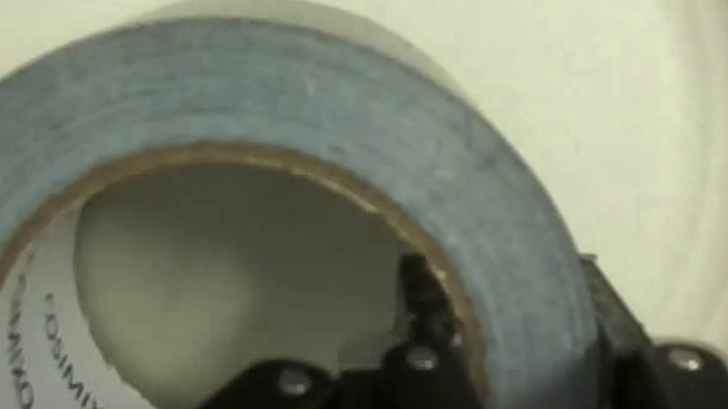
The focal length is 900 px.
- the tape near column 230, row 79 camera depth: 0.134 meters
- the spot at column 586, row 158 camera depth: 0.204 meters
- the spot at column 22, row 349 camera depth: 0.165 meters
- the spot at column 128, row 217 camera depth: 0.194 meters
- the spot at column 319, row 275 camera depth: 0.202 meters
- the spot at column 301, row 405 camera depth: 0.115 meters
